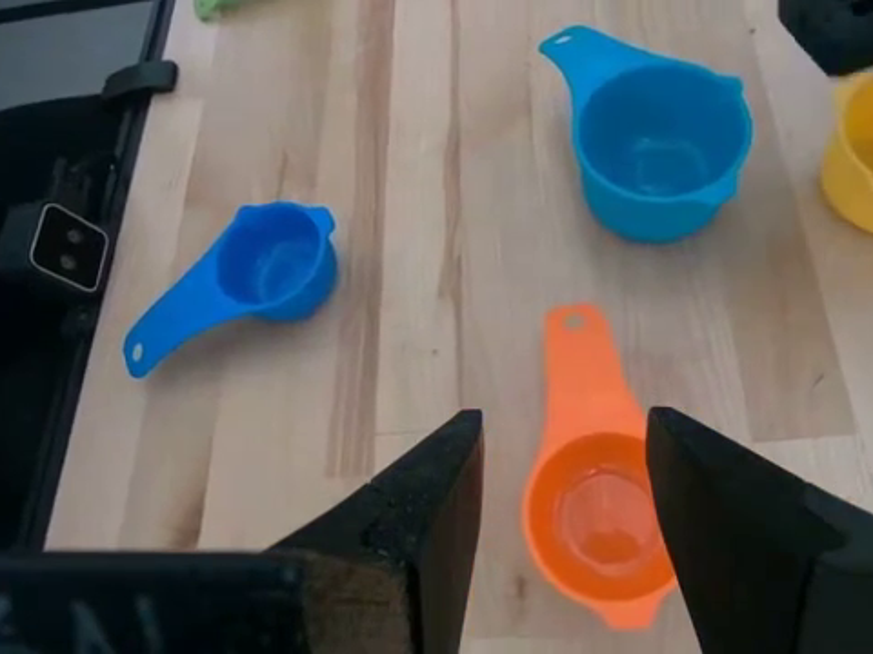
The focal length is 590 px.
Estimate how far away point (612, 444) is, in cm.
25.3
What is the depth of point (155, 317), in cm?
32.0
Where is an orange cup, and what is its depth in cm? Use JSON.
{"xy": [599, 500], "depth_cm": 26.9}
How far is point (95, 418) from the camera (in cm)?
33.8
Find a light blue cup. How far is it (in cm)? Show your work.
Location: (657, 146)
Edges: (635, 46), (692, 234)
Span in pixels = √((692 - 635)² + (234 - 46)²) = 196 px
True span ≈ 10.1 cm
Depth = focal length × true span / span in pixels = 590 × 10.1 / 196 = 30.4 cm
